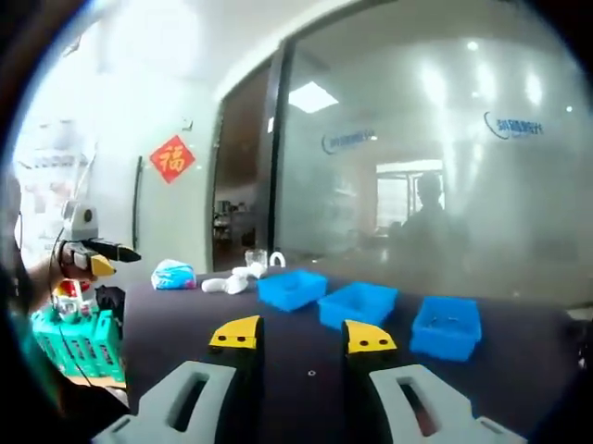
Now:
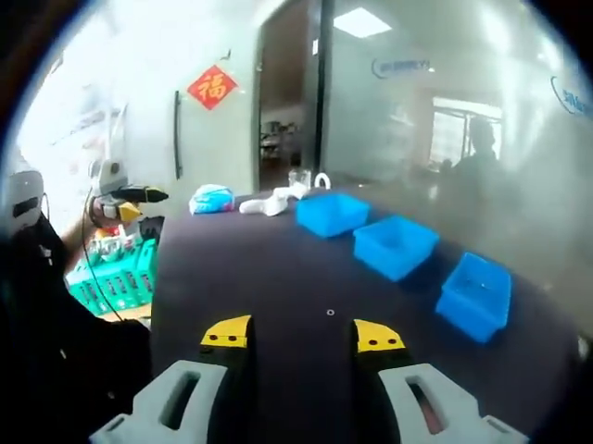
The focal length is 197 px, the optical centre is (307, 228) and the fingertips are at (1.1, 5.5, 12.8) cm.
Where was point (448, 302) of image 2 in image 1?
[421, 338]
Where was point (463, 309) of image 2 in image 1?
[437, 338]
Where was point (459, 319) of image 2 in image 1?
[435, 350]
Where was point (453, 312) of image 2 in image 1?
[428, 346]
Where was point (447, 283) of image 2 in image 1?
[416, 322]
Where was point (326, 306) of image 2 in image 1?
[307, 368]
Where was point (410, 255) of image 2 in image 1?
[374, 312]
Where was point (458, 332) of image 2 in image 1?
[437, 360]
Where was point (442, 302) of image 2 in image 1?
[415, 341]
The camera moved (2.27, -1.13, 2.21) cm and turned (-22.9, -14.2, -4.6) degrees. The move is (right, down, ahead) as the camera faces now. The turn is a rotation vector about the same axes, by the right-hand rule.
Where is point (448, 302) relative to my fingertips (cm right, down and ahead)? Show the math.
Match in image 1: (421, 338)
Lens distortion: too large to triangulate
Depth by eye: about 21.3 cm
Right of the camera: about 20.3 cm
Down from the camera: about 10.6 cm
From the fingertips = (right, down, depth) - fingertips = (20.3, 10.6, 21.3) - (1.1, 5.5, 12.8) = (19.2, 5.1, 8.5) cm
If I closed now, would that point be between the fingertips? no
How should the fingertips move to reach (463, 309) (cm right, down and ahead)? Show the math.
Match in image 1: (437, 338)
Lens distortion: too large to triangulate
Depth by eye: about 19.0 cm
Right of the camera: about 21.6 cm
Down from the camera: about 11.2 cm
From the fingertips = (right, down, depth) - fingertips = (21.6, 11.2, 19.0) - (1.1, 5.5, 12.8) = (20.5, 5.7, 6.2) cm
If I closed now, would that point be between the fingertips? no
